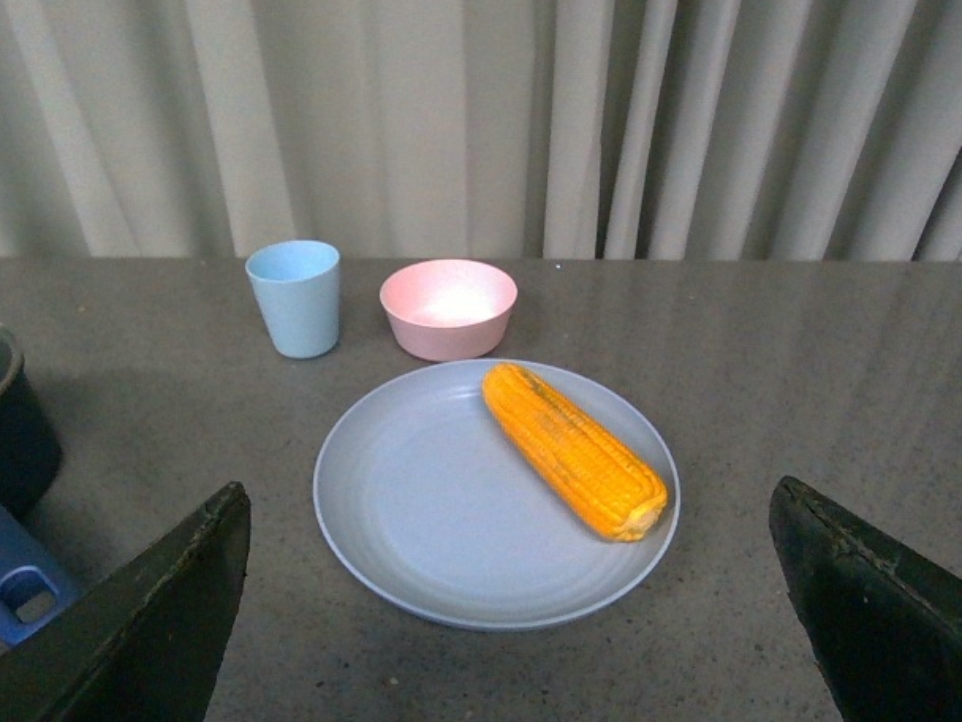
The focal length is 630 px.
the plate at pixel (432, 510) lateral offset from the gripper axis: left by 2.4 centimetres
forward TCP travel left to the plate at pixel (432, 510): 22.0 centimetres
